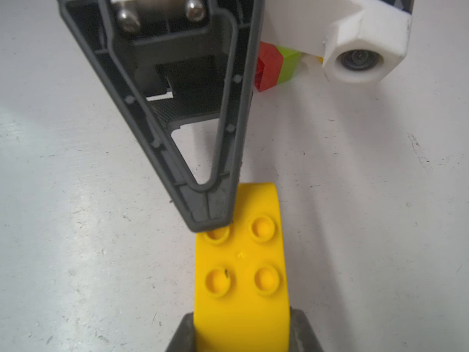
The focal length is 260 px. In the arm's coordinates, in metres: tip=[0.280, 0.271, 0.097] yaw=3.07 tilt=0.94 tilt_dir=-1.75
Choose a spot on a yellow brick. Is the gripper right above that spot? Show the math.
Yellow brick: pixel (242, 282)
Going straight down, the gripper lands at: (233, 323)
Error right in the image ≈ 0.000 m
Error up in the image ≈ 0.011 m
Image right, in the arm's axes = (cos(yaw), sin(yaw)) = (cos(3.07), sin(3.07)) = (-0.997, 0.072)
Image up, in the arm's axes = (-sin(yaw), cos(yaw)) = (-0.072, -0.997)
Move = error right × image right + error up × image up = 0.000 × (-0.997, 0.072) + 0.011 × (-0.072, -0.997) = (-0.001, -0.011) m
Goal = tip + move = (0.280, 0.271) + (-0.001, -0.011) = (0.279, 0.260) m
Length of the move = √((-0.001)² + (-0.011)²) = 0.011 m
Lined up (within 0.02 m)? 0.011 < 0.02, so yes
